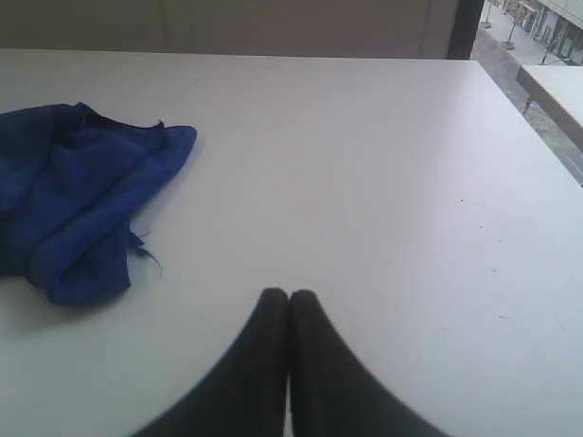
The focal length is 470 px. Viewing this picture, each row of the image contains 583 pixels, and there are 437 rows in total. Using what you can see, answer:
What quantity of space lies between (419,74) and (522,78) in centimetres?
18.9

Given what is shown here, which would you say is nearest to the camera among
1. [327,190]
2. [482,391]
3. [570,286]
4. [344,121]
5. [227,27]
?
[482,391]

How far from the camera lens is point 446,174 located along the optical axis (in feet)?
1.489

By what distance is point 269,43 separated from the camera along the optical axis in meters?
0.954

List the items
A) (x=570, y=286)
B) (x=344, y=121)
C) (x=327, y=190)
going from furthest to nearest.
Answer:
1. (x=344, y=121)
2. (x=327, y=190)
3. (x=570, y=286)

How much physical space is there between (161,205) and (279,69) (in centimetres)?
34.4

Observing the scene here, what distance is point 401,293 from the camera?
33.1 centimetres

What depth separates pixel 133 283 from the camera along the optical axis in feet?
1.088

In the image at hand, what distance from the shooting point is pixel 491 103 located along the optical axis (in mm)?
587

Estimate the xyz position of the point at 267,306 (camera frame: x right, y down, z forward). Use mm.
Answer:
(-5, 20, 104)

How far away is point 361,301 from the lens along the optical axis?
32.4 cm

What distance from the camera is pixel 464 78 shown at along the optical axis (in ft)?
2.135

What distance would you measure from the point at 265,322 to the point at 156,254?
27.5cm

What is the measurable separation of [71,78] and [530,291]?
0.587 metres

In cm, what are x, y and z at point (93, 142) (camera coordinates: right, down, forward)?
(-19.6, -7.5, 45.9)

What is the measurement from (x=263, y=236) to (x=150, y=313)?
0.107m

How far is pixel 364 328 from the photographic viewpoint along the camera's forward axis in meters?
0.306

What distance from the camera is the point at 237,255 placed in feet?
1.169

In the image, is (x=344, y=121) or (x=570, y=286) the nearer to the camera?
(x=570, y=286)

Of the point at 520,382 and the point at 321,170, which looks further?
the point at 321,170

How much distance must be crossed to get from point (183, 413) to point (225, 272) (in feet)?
0.913

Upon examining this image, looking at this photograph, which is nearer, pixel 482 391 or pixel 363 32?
pixel 482 391

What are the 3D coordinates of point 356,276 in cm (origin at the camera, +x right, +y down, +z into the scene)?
(4.7, 4.2, 34.3)
